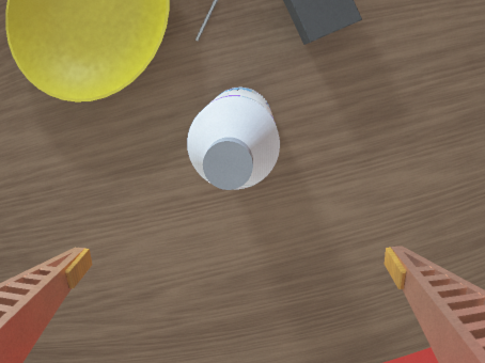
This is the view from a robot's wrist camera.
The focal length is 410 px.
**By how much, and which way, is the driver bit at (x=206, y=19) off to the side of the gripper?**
5.0cm to the left

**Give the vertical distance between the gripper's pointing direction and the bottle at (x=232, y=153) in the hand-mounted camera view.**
0.9cm up

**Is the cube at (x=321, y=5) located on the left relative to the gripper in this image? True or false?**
false

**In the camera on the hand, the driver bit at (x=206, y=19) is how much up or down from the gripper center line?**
10.7cm up

